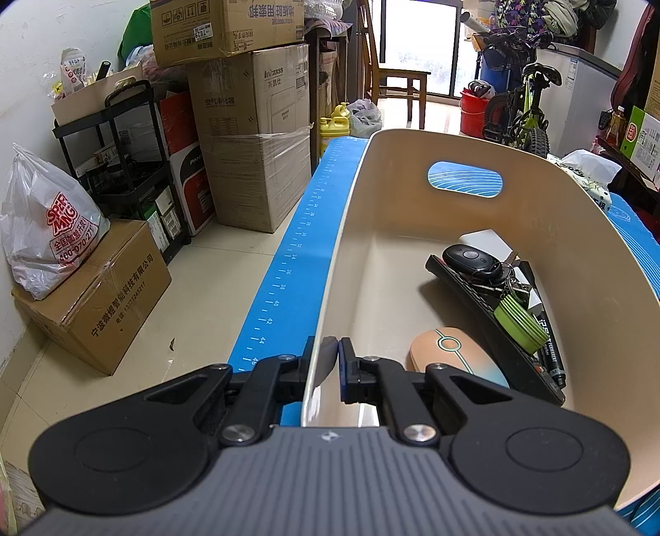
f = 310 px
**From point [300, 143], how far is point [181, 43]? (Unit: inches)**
23.0 inches.

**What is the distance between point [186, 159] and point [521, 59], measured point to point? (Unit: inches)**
55.8 inches.

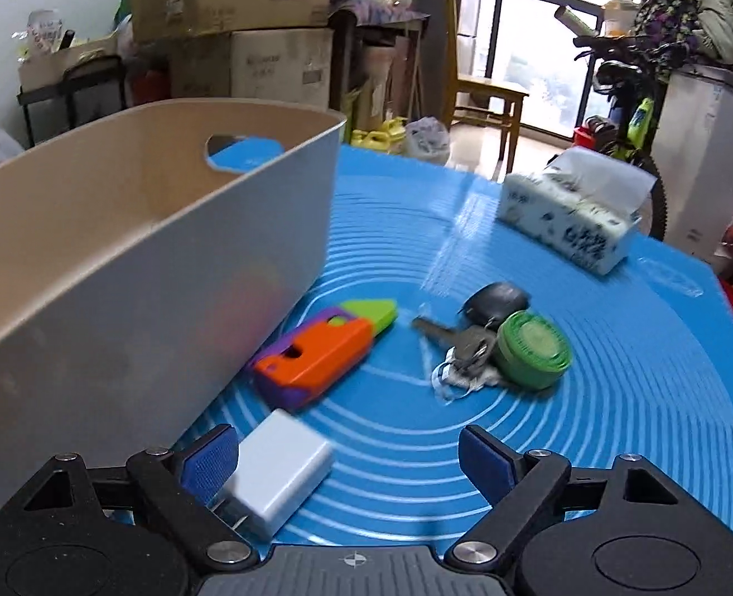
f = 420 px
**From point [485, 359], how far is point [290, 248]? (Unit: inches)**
4.9 inches.

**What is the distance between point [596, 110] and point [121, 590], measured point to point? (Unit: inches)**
126.1 inches.

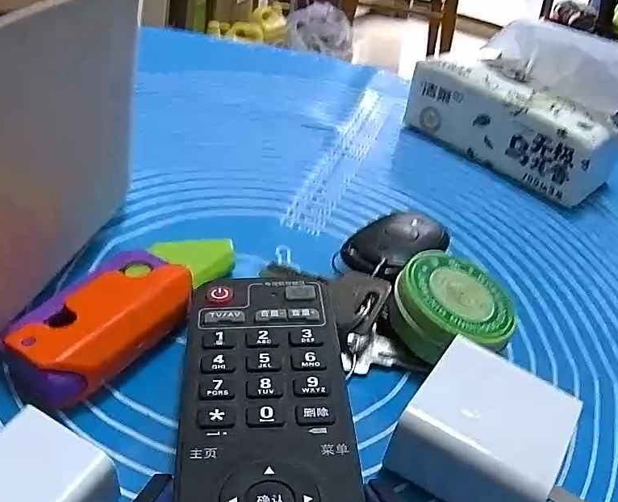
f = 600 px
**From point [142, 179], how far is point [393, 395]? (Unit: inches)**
7.0 inches.

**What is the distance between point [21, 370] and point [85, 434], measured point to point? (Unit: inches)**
1.2 inches.

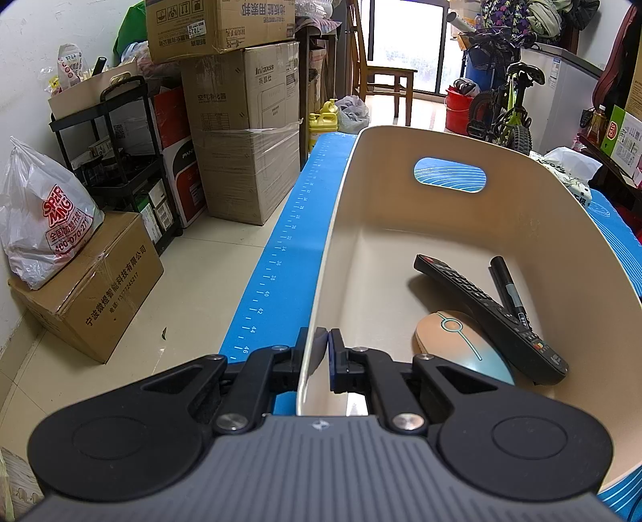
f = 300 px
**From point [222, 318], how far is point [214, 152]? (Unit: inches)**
20.8 inches.

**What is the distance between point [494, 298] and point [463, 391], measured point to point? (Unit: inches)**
8.6 inches.

